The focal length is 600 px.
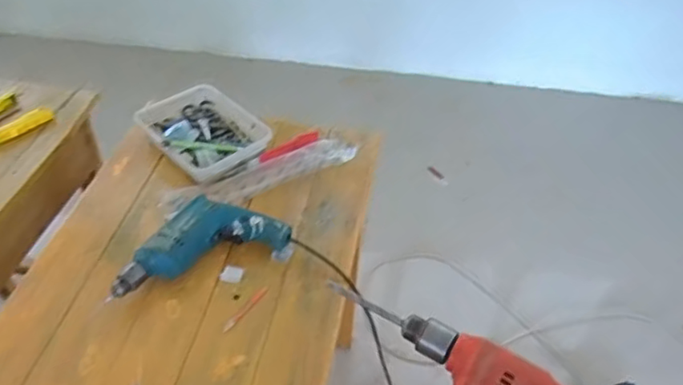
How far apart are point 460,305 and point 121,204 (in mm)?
1172

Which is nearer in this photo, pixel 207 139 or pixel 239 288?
pixel 239 288

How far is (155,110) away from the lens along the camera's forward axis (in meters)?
1.11

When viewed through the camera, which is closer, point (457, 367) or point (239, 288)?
point (457, 367)

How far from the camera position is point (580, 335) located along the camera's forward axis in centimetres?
192.6

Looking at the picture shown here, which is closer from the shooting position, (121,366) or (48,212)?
(121,366)

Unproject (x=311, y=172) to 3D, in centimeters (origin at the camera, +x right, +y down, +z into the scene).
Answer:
(-5.3, -3.5, 105.5)

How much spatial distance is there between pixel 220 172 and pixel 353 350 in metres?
0.69

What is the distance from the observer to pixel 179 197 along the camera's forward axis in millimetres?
992

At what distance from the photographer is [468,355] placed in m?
0.51

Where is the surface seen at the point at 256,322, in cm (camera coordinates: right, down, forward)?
(-11.9, 18.2, 84.2)

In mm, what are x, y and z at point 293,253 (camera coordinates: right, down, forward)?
(-75, 95, 926)

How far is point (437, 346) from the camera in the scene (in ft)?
1.72

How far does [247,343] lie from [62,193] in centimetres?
59.5

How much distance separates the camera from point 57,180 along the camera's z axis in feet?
3.77

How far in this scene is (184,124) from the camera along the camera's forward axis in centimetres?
109.2

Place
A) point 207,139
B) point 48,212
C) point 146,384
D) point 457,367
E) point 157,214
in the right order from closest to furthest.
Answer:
point 457,367, point 146,384, point 157,214, point 207,139, point 48,212

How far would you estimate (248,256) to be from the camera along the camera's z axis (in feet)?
3.04

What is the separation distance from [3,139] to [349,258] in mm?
662

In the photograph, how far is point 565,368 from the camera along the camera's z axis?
1.60 m

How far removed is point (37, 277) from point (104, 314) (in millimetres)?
133

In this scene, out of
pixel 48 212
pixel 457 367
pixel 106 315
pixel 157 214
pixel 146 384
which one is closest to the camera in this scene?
pixel 457 367

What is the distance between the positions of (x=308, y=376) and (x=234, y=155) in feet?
1.43
